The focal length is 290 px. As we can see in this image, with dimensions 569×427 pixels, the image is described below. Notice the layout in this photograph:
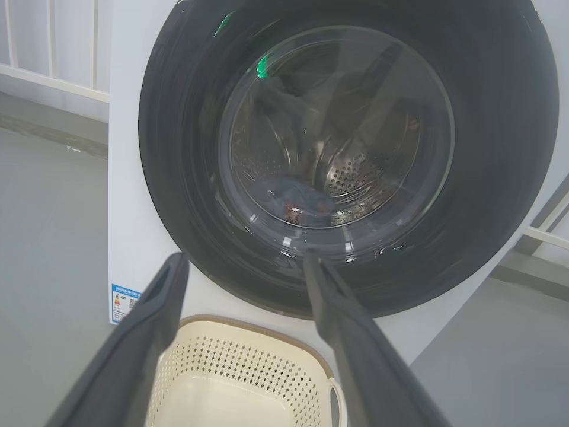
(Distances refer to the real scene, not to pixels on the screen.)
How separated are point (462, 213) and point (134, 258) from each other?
0.474 m

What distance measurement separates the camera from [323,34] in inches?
12.44

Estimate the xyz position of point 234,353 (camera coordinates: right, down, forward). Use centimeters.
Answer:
(-8.9, 25.1, 51.8)

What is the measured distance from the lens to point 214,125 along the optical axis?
1.192ft

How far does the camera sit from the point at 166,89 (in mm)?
308

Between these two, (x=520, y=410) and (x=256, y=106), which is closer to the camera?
(x=256, y=106)

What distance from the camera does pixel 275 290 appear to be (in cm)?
42.3

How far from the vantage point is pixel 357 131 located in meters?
0.383

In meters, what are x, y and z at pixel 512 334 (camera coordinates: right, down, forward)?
(0.711, 0.378, 0.959)

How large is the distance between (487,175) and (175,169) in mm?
372

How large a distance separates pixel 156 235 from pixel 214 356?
0.816 ft

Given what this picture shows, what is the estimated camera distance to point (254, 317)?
1.648 feet

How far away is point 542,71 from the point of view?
0.952 ft

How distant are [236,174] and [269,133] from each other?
0.073m

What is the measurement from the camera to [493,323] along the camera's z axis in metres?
0.979

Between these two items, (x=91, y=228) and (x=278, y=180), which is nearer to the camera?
(x=278, y=180)

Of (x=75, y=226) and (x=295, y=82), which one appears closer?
(x=295, y=82)
